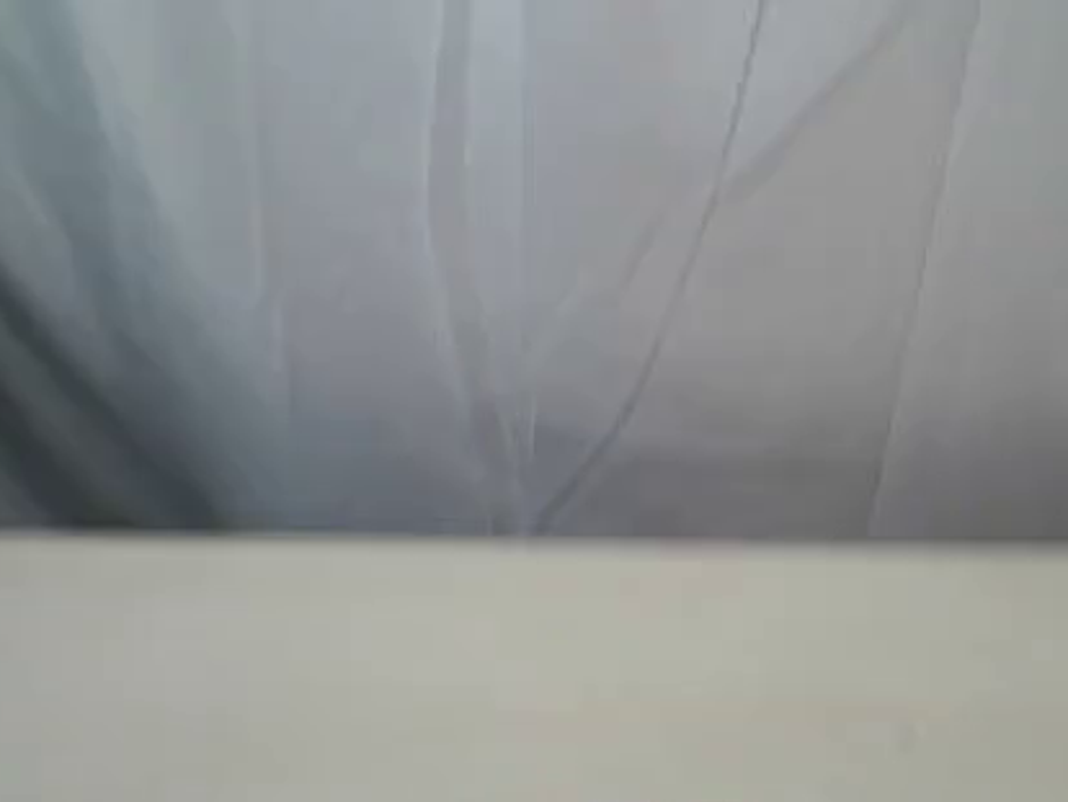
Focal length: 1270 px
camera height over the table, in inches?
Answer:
13.6
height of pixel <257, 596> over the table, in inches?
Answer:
0.0
